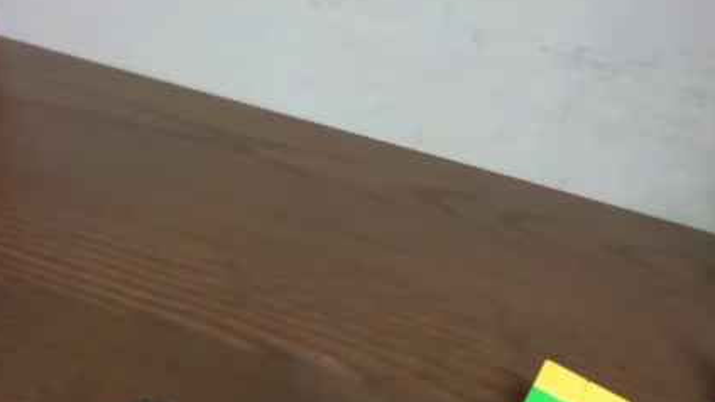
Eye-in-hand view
[request] What's the camera's distance to the point at [567, 325] (millimetres)?
[reply] Measured from the camera, the point at [567, 325] is 394 mm away.
[request] Distance between the point at [294, 298] and the point at [0, 130] please
Use millimetres.
[reply] The straight-line distance between the point at [294, 298] and the point at [0, 130] is 314 mm.
[request] If I'm looking through this camera, how far away is the point at [178, 46] (millimetres)?
[reply] The estimated depth of the point at [178, 46] from the camera is 650 mm.
[request] How much larger is the depth of the point at [0, 130] than that of the point at [604, 321] (millimetres)?
[reply] Compared with the point at [604, 321], the point at [0, 130] is farther from the lens by 100 mm.
[request] Give me the depth of the point at [639, 5]. Use millimetres.
[reply] Looking through the camera, the point at [639, 5] is about 501 mm away.
[request] Say how far the point at [616, 119] is from the point at [178, 46]. Use millimetres.
[reply] Straight-line distance, the point at [616, 119] to the point at [178, 46]: 483 mm.
[request] What is the distance between the camera and the point at [294, 298] (millimetres)?
[reply] Looking through the camera, the point at [294, 298] is about 374 mm away.
